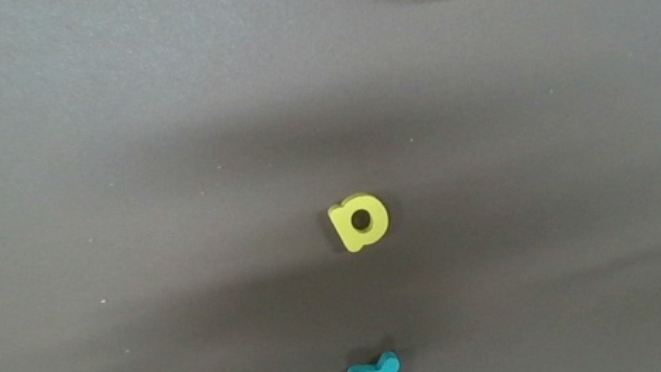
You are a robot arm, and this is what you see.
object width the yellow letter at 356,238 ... 2.6 centimetres
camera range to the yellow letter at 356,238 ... 26.5 centimetres
